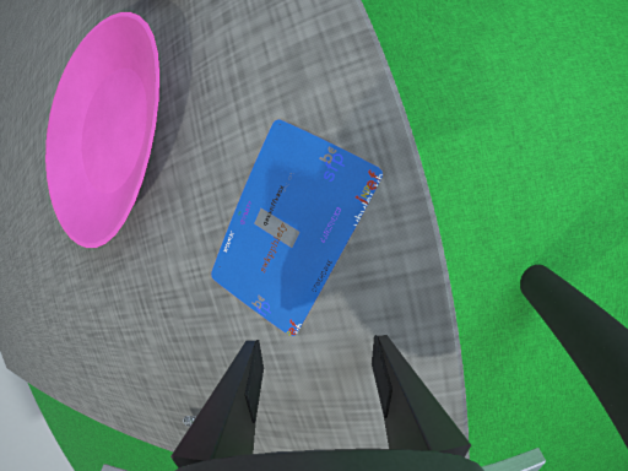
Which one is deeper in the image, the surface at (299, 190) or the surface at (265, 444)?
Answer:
The surface at (265, 444).
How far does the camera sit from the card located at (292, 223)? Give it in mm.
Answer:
136mm.
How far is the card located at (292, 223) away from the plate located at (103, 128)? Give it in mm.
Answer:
159mm.
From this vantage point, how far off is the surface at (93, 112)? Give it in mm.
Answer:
181mm.
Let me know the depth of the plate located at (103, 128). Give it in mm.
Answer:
177mm.
